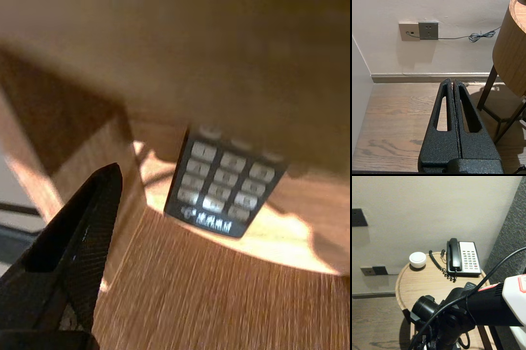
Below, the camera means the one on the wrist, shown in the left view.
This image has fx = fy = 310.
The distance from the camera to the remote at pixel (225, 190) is 0.15 meters.
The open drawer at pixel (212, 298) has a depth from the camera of 0.21 meters.
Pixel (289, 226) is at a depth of 0.20 meters.
